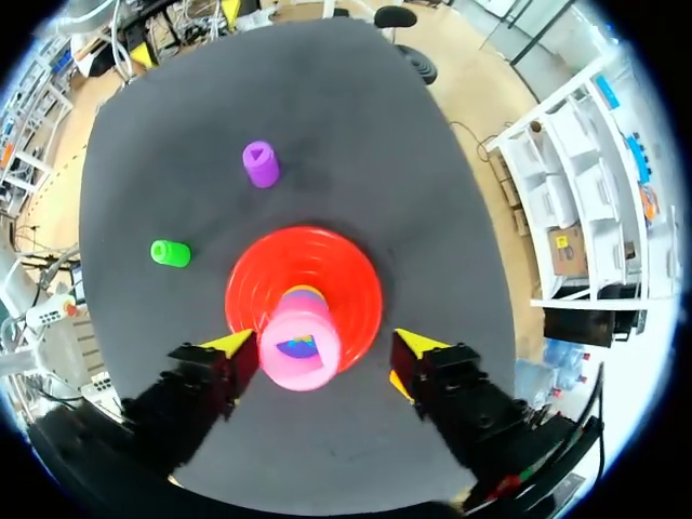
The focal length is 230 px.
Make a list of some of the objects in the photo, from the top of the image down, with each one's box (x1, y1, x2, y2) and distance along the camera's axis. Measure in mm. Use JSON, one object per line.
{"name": "purple cylinder", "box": [242, 141, 280, 188], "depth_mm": 207}
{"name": "cardboard box", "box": [488, 150, 511, 182], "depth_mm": 1143}
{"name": "cardboard box", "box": [501, 178, 521, 208], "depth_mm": 1108}
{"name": "cardboard box", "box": [514, 209, 530, 237], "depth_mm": 1080}
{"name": "red plate", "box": [225, 226, 383, 372], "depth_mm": 228}
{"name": "green cylinder", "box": [150, 240, 191, 268], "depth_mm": 190}
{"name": "pink cup", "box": [258, 285, 341, 391], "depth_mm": 92}

